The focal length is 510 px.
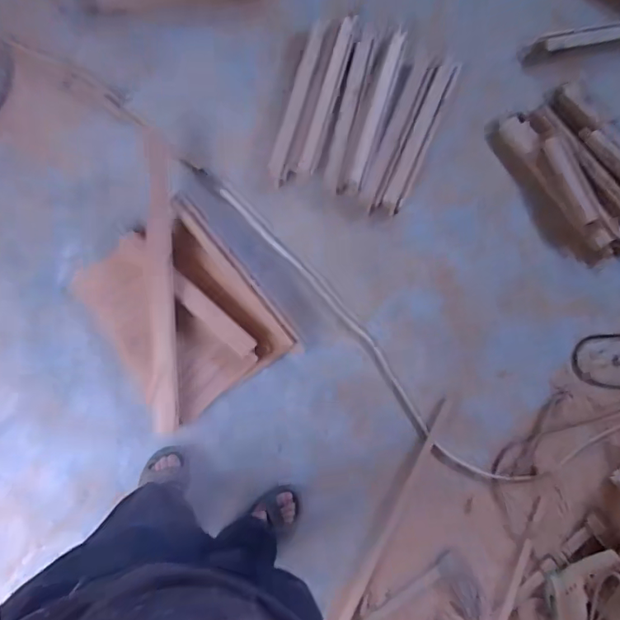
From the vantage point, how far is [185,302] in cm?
130.3

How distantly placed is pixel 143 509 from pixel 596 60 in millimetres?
1658

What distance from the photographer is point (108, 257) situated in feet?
4.386

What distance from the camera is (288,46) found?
1431mm

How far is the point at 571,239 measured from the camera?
1435 millimetres

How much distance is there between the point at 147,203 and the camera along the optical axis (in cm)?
134.2

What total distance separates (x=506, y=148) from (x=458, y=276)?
393 millimetres

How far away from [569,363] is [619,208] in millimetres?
436

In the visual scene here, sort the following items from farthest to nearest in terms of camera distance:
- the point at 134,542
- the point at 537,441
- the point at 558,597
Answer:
the point at 537,441, the point at 558,597, the point at 134,542

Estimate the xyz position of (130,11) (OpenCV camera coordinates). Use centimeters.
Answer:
(-50.1, -83.5, 143.7)

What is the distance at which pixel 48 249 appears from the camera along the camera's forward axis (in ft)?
4.465

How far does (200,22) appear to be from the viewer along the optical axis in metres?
1.447

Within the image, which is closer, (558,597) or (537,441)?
(558,597)

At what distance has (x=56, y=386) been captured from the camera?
1292mm

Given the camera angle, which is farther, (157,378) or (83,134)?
(83,134)

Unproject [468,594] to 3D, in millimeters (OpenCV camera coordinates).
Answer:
(390, 698, 1263)

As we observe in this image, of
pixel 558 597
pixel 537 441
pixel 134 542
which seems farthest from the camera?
pixel 537 441

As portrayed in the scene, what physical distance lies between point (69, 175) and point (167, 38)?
0.474m

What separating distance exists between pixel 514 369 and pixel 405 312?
13.16 inches

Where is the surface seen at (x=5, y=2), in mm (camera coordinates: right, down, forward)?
(-851, -861, 1437)

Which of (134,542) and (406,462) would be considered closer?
(134,542)

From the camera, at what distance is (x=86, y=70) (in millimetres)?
1420

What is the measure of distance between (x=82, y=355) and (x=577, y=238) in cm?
136.3
